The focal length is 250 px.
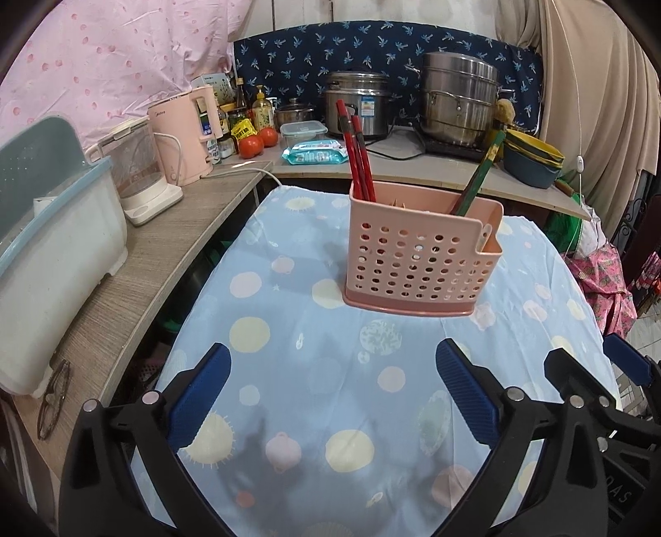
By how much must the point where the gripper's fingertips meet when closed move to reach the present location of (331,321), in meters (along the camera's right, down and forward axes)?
(0.000, 0.031, 0.180)

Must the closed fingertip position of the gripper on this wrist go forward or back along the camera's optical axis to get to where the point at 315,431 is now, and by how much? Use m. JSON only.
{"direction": "forward", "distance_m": 0.083}

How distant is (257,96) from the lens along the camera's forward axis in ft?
2.743

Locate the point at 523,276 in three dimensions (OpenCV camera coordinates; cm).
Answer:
(34.3, 1.6, 36.0)

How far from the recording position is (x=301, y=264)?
1.254 ft

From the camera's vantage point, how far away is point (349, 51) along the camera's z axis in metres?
0.792

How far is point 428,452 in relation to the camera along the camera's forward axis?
190mm

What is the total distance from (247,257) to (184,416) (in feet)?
1.146

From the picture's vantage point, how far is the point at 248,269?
0.374m

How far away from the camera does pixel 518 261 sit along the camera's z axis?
1.281 ft

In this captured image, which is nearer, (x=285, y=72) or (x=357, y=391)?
(x=357, y=391)

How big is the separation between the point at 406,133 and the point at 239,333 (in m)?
1.051

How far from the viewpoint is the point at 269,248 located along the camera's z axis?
40.8 cm

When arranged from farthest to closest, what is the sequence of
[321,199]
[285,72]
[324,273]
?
[285,72] → [321,199] → [324,273]

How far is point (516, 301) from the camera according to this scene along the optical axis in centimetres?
31.9

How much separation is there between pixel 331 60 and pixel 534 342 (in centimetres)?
120.0

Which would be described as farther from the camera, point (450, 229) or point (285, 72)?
point (285, 72)

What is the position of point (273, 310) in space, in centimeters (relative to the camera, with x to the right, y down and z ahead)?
(-7.5, 5.6, 32.1)

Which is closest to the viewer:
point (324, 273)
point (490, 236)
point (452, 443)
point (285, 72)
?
point (452, 443)

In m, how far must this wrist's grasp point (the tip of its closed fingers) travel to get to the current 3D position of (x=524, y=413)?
0.100

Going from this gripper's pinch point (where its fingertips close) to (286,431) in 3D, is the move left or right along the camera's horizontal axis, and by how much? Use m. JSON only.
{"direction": "left", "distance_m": 0.044}

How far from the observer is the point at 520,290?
0.337 m

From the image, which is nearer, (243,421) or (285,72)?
(243,421)

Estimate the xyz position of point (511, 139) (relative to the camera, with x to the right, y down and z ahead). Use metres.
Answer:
(0.591, -0.421, 0.597)

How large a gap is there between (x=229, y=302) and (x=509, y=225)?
1.942 feet

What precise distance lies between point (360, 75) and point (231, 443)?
0.979 meters

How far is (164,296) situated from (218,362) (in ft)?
0.899
